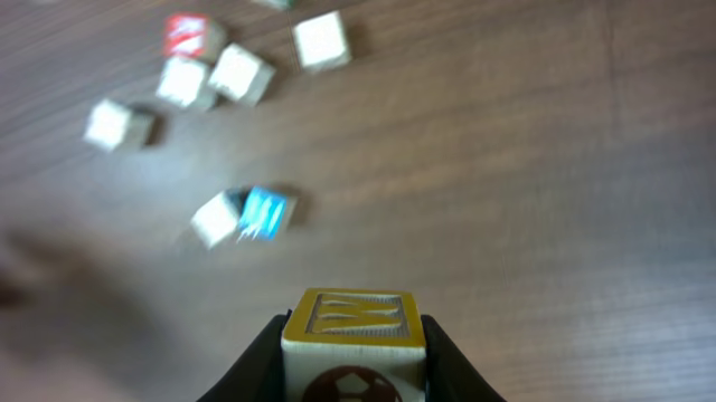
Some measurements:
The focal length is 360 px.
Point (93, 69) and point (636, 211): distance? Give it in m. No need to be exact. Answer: 0.47 meters
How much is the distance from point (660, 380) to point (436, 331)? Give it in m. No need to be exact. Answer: 0.32 meters
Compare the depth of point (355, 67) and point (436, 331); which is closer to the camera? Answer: Point (436, 331)
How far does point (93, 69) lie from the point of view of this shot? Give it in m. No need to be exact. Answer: 0.33 meters
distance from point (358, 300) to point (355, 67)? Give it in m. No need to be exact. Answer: 0.24 meters
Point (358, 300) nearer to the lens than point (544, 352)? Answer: Yes
